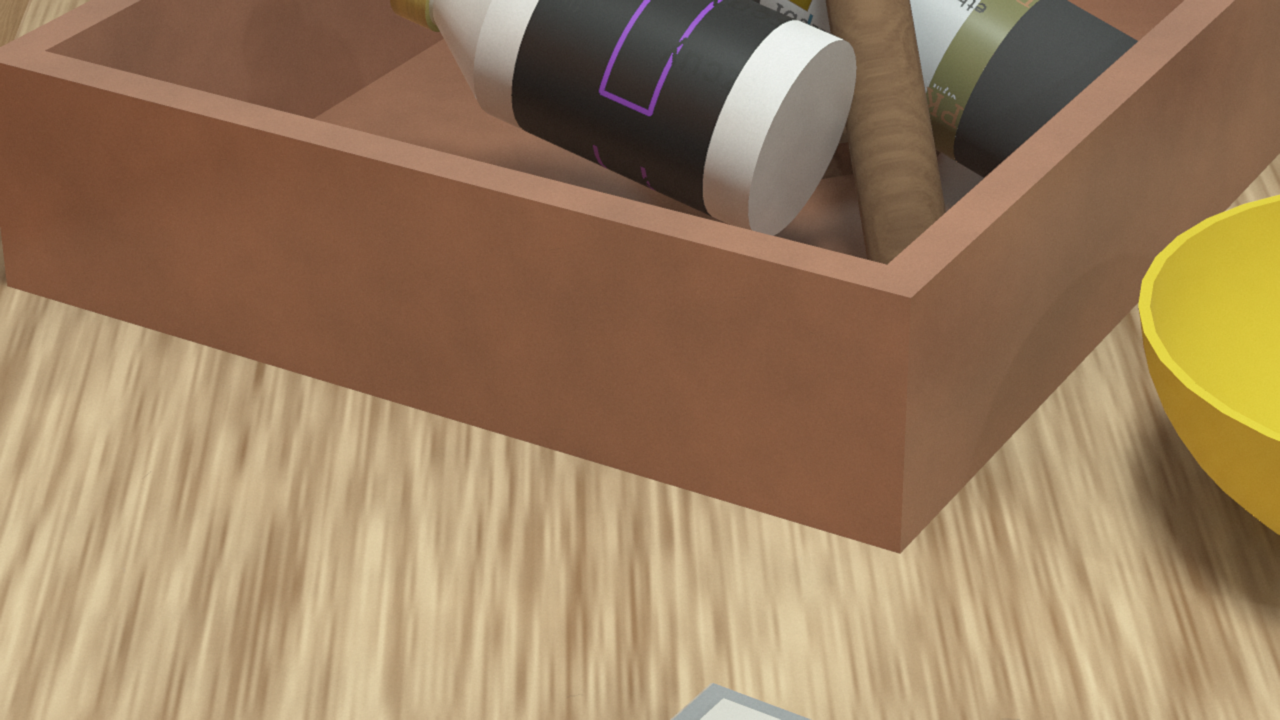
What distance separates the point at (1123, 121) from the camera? Approx. 869 mm
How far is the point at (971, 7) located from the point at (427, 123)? Approx. 197 mm
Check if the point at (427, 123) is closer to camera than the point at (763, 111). Nope
